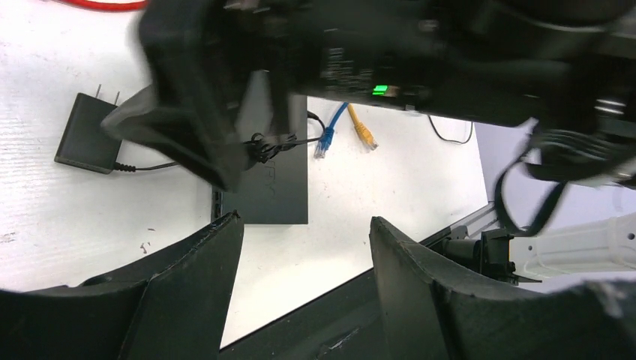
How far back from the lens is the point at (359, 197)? 45.4 centimetres
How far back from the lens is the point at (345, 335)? 40.5 centimetres
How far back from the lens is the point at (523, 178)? 74.9 centimetres
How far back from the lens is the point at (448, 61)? 12.3 centimetres
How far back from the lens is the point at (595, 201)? 66.1 centimetres
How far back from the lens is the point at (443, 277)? 7.8 centimetres
